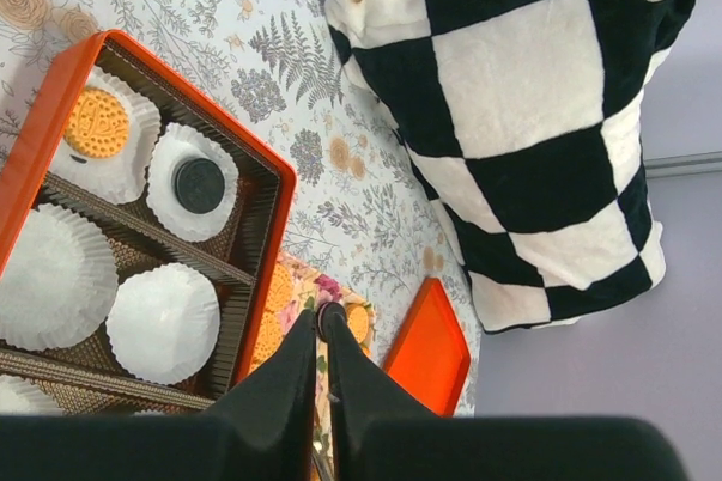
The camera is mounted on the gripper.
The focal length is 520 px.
How about the black cookie seen at (x=198, y=184), does it exceed 3.1 cm across?
1. Yes
2. No
Answer:
1. Yes
closer one? the golden cookie seen at (x=98, y=122) / the black cookie seen at (x=198, y=184)
1. the black cookie
2. the golden cookie
Answer:
2. the golden cookie
